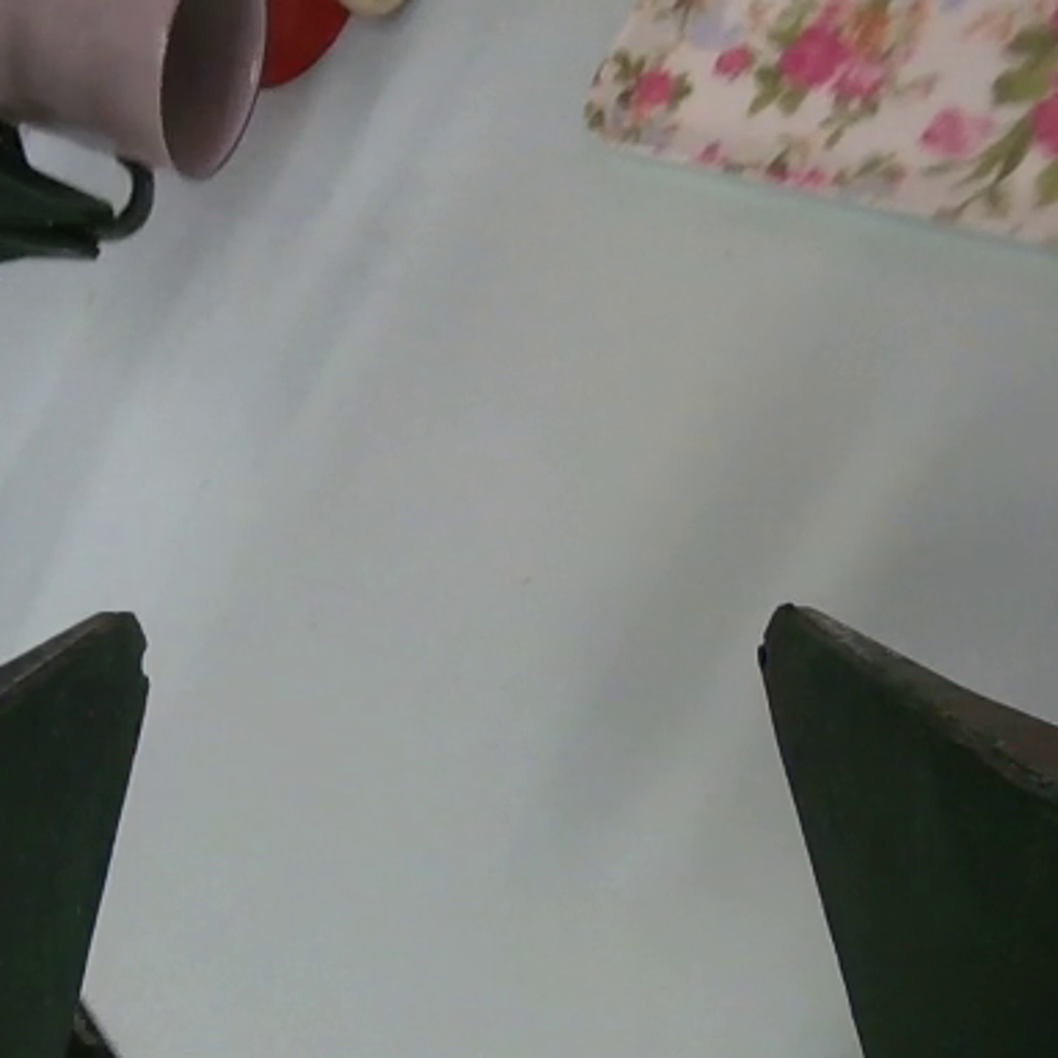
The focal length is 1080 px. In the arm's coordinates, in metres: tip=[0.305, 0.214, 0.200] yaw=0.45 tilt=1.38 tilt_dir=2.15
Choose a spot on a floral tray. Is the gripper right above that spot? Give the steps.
Floral tray: pixel (1029, 39)
Where the gripper would land: (848, 820)
Offset right in the image: about 0.095 m
Offset up in the image: about 0.220 m
Image right, in the arm's axes = (cos(yaw), sin(yaw)) = (cos(0.45), sin(0.45)) = (0.900, 0.435)
Image up, in the arm's axes = (-sin(yaw), cos(yaw)) = (-0.435, 0.900)
Move = offset right * image right + offset up * image up = 0.095 * (0.900, 0.435) + 0.220 * (-0.435, 0.900) = (-0.010, 0.239) m
Target = tip + move = (0.305, 0.214) + (-0.010, 0.239) = (0.295, 0.453) m
Distance to move = sqrt((-0.010)^2 + 0.239^2) = 0.239 m
Lined up (within 0.02 m)? 0.239 >= 0.02, so no
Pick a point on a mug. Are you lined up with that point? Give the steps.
Mug: pixel (108, 17)
Where the gripper would land: (848, 820)
Offset right in the image: about -0.158 m
Offset up in the image: about 0.257 m
Image right, in the arm's axes = (cos(yaw), sin(yaw)) = (cos(0.45), sin(0.45)) = (0.900, 0.435)
Image up, in the arm's axes = (-sin(yaw), cos(yaw)) = (-0.435, 0.900)
Move = offset right * image right + offset up * image up = -0.158 * (0.900, 0.435) + 0.257 * (-0.435, 0.900) = (-0.254, 0.163) m
Target = tip + move = (0.305, 0.214) + (-0.254, 0.163) = (0.051, 0.377) m
Distance to move = sqrt((-0.254)^2 + 0.163^2) = 0.302 m
Lined up (within 0.02 m)? 0.302 >= 0.02, so no
